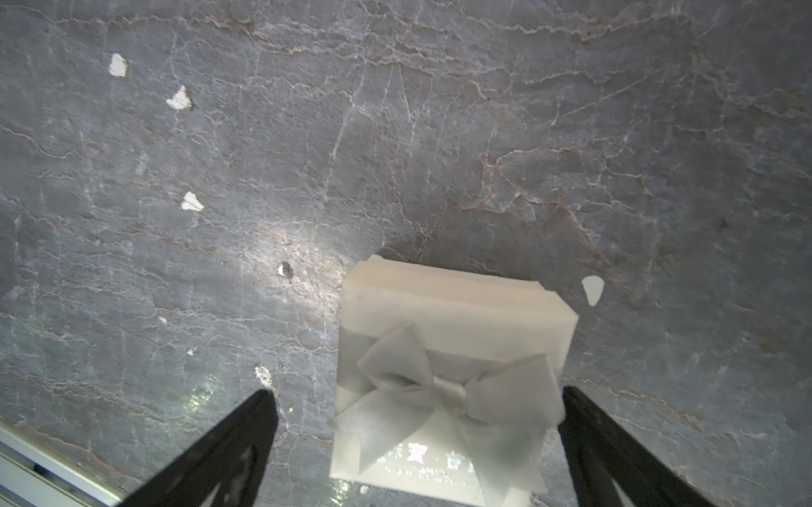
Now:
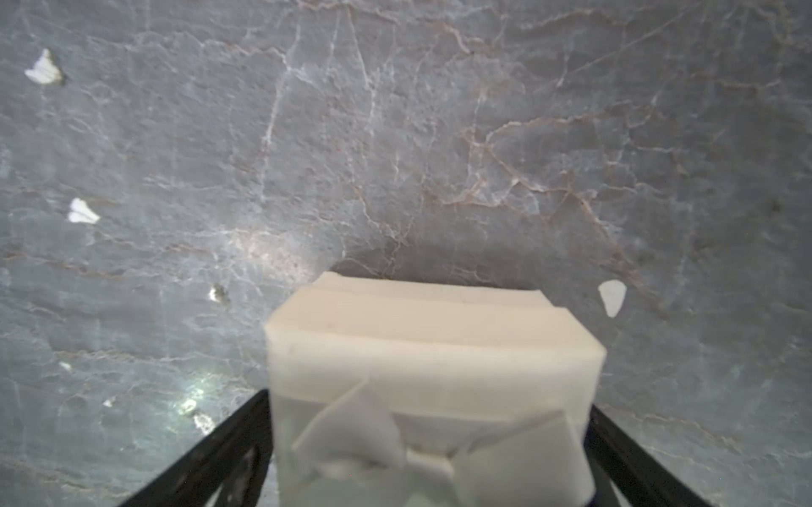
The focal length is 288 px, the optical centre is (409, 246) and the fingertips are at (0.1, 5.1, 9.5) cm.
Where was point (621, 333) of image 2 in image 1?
[600, 319]
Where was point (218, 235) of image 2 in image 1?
[289, 225]
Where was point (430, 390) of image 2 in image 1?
[452, 335]
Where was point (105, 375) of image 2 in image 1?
[191, 329]
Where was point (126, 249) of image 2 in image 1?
[220, 231]
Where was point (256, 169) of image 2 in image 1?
[323, 176]
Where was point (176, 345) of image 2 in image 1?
[249, 308]
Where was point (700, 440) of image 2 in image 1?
[668, 416]
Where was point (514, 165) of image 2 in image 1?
[517, 182]
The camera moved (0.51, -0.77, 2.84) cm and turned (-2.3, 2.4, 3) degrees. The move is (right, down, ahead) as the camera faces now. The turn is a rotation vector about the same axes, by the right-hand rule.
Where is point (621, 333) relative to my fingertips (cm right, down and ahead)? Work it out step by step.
Match in image 1: (600, 319)
Lens distortion: small
Without the rotation = (600, 319) rotated by (2.3, -2.4, -3) degrees = (585, 296)
Shift in y = 296 - 333 = -37 px
Pixels from centre = 296 - 246 = 50 px
Depth = (focal length × move down - pixels from centre × move ahead) / shift = (288 × (-0.77) - 50 × 2.84) / (-37) = (-221.76 - 142) / (-37) = -363.76 / (-37) = 9.8 cm
Right of the camera ≈ 7.2 cm
Down from the camera ≈ 2.8 cm
From the fingertips = (right, down, depth) - fingertips = (7.2, 2.8, 9.8) - (0.1, 5.1, 9.5) = (7.1, -2.3, 0.3) cm
Would closing now pinch that exact spot? no
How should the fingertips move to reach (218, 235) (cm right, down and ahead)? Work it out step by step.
Match in image 1: (289, 225)
Lens distortion: small
Without the rotation = (289, 225) rotated by (2.3, -2.4, -3) degrees = (273, 220)
Shift in x = 273 - 218 = 55 px
Pixels from centre = 273 - 409 = -136 px
Depth = (focal length × move right - pixels from centre × move ahead) / shift = (288 × 0.51 - (-136) × 2.84) / 55 = (146.88 - (-386.24)) / 55 = 533.12 / 55 = 9.7 cm
Right of the camera = (x - centre x) × depth / focal length = (218 - 409) × 9.7 / 288 = -6.4 cm
Down from the camera = (y - centre y) × depth / focal length = (235 - 246) × 9.7 / 288 = -0.4 cm
From the fingertips = (right, down, depth) - fingertips = (-6.4, -0.4, 9.7) - (0.1, 5.1, 9.5) = (-6.5, -5.5, 0.2) cm
Would closing now pinch that exact spot? no
